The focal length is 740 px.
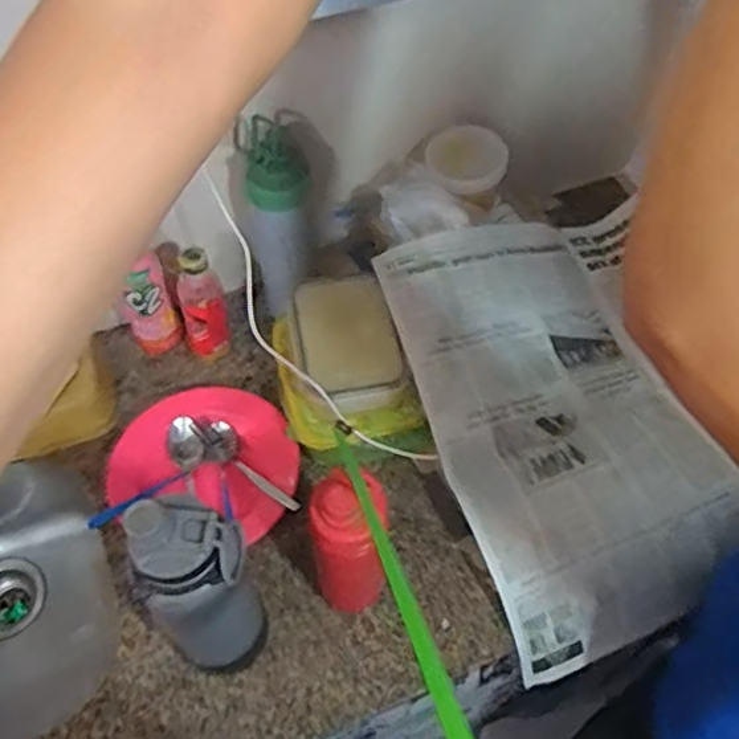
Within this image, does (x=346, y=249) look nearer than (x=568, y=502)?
No

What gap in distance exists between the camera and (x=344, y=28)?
0.797 metres

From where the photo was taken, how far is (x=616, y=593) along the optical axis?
2.630ft

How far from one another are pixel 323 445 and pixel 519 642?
297 mm

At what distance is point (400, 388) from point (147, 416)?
1.004ft

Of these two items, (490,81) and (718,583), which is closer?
(718,583)

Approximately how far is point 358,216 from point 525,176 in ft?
0.905

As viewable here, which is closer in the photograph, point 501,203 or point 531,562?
point 531,562

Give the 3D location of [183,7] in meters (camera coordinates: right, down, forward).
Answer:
(-0.064, -0.124, 0.253)

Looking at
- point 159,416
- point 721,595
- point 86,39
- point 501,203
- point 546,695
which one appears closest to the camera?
point 86,39

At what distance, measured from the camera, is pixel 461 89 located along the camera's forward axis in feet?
3.171

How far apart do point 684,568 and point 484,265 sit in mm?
410

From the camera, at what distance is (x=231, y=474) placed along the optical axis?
86.6 centimetres

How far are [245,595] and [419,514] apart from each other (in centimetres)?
23.6

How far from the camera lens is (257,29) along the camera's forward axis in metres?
0.276

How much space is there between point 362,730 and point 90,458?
472 millimetres

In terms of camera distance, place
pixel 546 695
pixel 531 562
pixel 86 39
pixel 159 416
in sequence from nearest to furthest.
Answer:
pixel 86 39 → pixel 531 562 → pixel 159 416 → pixel 546 695

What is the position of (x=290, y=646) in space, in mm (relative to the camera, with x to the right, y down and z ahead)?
(-83, 291, 776)

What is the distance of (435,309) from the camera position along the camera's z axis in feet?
2.774

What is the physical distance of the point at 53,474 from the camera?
3.393 ft

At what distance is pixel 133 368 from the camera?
96.1 centimetres

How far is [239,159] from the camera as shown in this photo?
86.8 centimetres

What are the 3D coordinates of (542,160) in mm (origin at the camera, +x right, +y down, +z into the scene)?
(255, -307, 1089)
